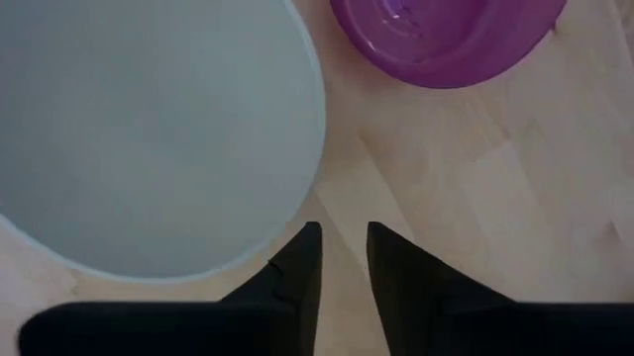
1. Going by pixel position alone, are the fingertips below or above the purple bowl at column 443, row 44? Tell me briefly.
The fingertips appear below the purple bowl at column 443, row 44 in the photo.
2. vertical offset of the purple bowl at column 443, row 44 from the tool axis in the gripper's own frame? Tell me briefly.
That's 6.8cm up, gripper frame.
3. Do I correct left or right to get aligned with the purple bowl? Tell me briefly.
It's right for the purple bowl.
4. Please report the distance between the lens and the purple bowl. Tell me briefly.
The depth is 19.4cm.
